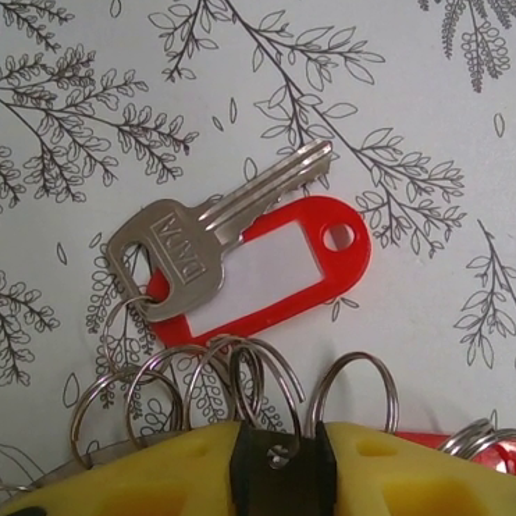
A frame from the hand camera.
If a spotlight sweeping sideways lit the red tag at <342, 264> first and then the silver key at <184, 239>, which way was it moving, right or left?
left
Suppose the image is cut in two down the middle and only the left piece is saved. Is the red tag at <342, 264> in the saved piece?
no
